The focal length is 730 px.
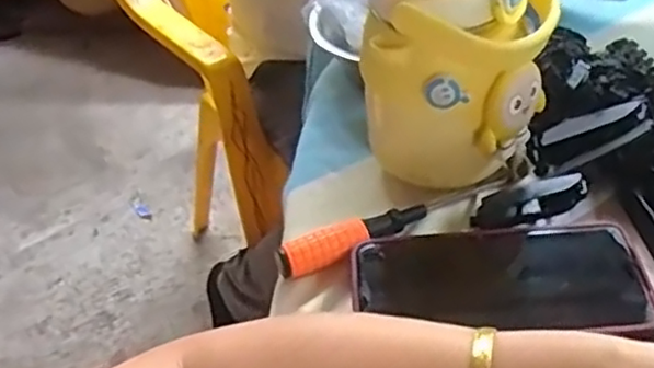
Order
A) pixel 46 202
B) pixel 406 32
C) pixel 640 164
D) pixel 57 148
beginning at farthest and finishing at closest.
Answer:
pixel 57 148 > pixel 46 202 > pixel 640 164 > pixel 406 32

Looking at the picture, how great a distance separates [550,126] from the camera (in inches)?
19.27

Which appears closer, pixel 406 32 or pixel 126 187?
pixel 406 32

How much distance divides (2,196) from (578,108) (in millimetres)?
1598

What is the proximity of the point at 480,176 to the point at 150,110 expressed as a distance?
172.3cm

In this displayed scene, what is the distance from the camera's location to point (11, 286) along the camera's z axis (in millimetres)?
1640

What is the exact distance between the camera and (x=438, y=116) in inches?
17.09

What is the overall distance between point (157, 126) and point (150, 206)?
0.293 metres

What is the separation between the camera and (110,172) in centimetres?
184.2

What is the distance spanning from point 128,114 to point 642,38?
5.666ft

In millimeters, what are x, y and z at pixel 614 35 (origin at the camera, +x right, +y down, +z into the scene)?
(238, -123, 590)

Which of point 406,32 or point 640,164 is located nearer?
point 406,32

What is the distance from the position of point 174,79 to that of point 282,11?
1273 millimetres

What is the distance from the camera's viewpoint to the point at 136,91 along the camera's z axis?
228.3cm

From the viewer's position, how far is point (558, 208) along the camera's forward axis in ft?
1.472

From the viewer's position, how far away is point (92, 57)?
2.395 m

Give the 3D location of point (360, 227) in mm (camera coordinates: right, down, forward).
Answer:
(21, 26, 441)

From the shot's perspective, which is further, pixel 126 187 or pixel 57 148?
pixel 57 148

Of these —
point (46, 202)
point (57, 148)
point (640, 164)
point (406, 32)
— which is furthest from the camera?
point (57, 148)

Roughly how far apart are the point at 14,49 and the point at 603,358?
2594 mm

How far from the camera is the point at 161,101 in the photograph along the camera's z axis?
2124mm

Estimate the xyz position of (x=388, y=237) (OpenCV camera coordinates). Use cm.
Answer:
(3.7, 3.2, 44.3)

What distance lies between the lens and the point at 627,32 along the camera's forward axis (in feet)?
1.957
